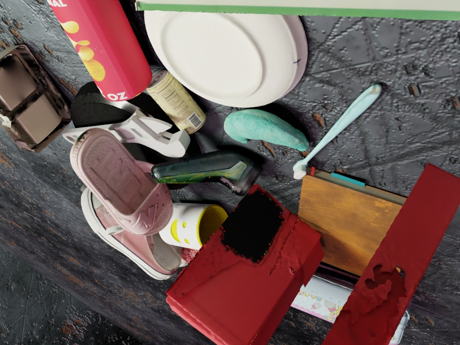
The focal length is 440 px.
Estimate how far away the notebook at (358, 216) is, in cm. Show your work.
Edges: (302, 179), (399, 211)
Real size parallel to the image plane: about 14.6 cm
Apparent size = sqrt((399 - 302)^2 + (211 - 179)^2) = 102 px
Depth = focal length * real size / apparent size = 440 * 14.6 / 102 = 63.0 cm
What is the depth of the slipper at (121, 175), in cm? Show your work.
Edges: (75, 142), (165, 226)
Real size parallel to the image plane: about 18.3 cm
Apparent size = sqrt((165 - 75)^2 + (226 - 142)^2) = 123 px
Depth = focal length * real size / apparent size = 440 * 18.3 / 123 = 65.5 cm
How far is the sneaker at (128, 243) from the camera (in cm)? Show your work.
Edges: (80, 203), (177, 269)
Real size parallel to the image plane: about 22.2 cm
Apparent size = sqrt((177 - 80)^2 + (269 - 203)^2) = 117 px
Depth = focal length * real size / apparent size = 440 * 22.2 / 117 = 83.5 cm
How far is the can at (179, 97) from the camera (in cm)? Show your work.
Edges: (153, 75), (199, 128)
Real size parallel to the image plane: about 8.9 cm
Apparent size = sqrt((199 - 153)^2 + (128 - 75)^2) = 70 px
Depth = focal length * real size / apparent size = 440 * 8.9 / 70 = 55.9 cm
